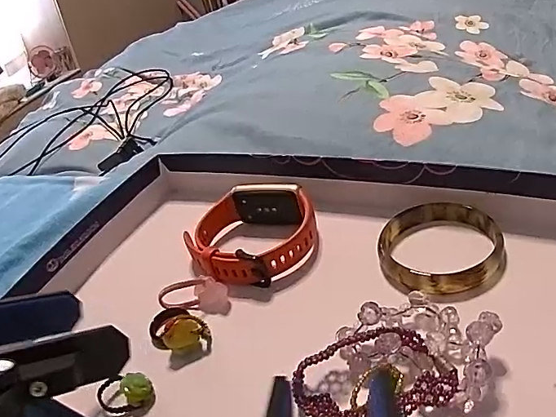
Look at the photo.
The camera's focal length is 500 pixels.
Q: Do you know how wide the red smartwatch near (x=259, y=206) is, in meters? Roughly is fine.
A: 0.07 m
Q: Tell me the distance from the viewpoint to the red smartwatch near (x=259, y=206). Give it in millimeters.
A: 281 mm
